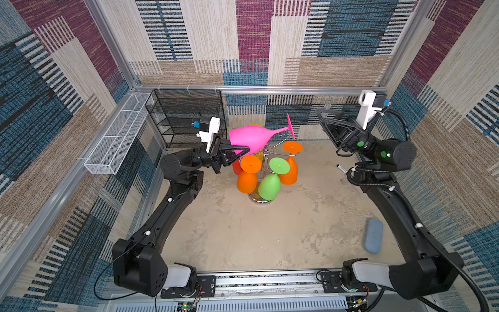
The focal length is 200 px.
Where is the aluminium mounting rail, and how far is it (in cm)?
(259, 289), 74.8 cm
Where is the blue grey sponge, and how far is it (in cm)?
(372, 243), 83.3 cm
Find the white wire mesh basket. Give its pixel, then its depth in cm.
(106, 158), 71.3 cm
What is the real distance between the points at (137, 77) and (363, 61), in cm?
104.7
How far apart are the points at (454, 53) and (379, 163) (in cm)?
51.3
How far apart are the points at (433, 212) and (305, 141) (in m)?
0.707
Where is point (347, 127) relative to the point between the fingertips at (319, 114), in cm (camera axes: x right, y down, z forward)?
5.0, 4.0, -4.4
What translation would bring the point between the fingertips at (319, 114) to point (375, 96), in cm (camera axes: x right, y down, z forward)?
10.8, -2.9, -5.5
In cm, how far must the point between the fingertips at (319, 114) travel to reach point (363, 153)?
15.6
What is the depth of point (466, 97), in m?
0.605
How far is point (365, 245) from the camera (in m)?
0.823
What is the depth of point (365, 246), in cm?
82.3
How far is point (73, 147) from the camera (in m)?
0.630
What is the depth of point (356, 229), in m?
0.889
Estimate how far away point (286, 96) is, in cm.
104.5
